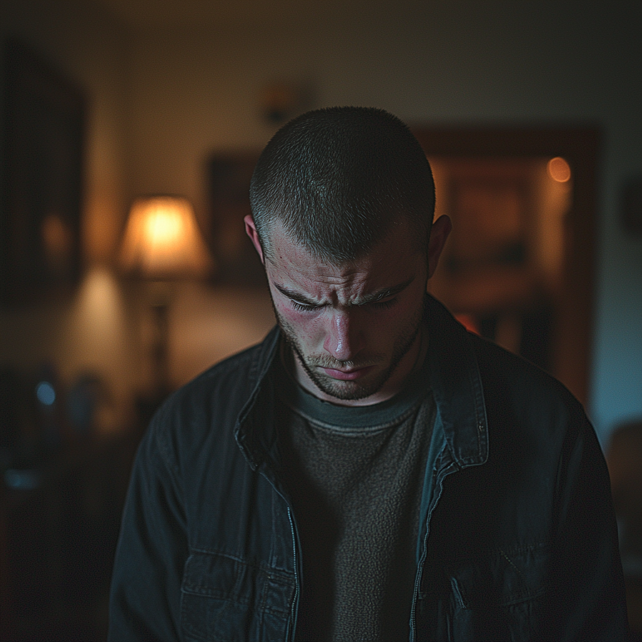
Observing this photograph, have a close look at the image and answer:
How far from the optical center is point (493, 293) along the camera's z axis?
568 centimetres

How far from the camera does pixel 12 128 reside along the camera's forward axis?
210cm

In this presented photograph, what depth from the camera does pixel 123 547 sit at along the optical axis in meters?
1.00

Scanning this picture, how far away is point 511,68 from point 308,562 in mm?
2937

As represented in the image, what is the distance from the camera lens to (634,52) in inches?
122

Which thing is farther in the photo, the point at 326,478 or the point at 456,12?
the point at 456,12

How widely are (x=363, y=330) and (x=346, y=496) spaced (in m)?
0.27

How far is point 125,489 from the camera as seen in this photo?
269cm

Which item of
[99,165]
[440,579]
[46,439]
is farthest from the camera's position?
[99,165]

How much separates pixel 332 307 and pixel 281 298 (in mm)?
94

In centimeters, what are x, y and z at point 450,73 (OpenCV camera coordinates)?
(67, -128, 320)

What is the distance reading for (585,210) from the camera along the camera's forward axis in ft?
10.4

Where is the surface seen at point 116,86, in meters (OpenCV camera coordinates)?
(-1.06, -1.21, 3.19)

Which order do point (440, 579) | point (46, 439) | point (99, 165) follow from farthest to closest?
point (99, 165) → point (46, 439) → point (440, 579)

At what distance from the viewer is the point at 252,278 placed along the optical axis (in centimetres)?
336

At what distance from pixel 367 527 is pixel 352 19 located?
2.94m

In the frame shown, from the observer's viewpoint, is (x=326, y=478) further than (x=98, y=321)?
No

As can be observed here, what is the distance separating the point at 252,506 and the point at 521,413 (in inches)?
17.8

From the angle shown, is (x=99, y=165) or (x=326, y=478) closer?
(x=326, y=478)

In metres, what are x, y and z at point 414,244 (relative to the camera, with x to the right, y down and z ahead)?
(0.13, -0.11, 0.89)

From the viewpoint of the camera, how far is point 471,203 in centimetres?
571

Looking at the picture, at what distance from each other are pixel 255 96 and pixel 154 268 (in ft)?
3.71

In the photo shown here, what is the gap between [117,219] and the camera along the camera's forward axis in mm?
3236
